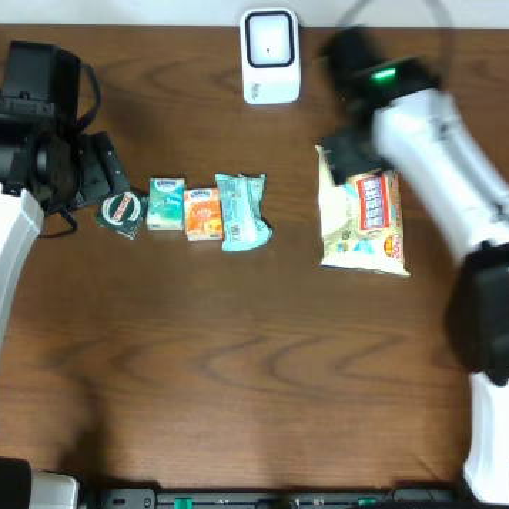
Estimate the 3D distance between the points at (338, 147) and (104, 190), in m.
0.31
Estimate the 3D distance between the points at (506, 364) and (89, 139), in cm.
44.0
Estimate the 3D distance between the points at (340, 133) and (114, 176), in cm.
29.9
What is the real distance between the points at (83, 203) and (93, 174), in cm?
3.0
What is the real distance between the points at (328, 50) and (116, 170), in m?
0.27
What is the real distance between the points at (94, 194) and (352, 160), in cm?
33.0
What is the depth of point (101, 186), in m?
0.65
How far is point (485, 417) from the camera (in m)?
0.62
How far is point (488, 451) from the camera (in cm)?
63.6
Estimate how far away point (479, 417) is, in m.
0.63
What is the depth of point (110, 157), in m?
0.67
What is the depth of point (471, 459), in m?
0.68
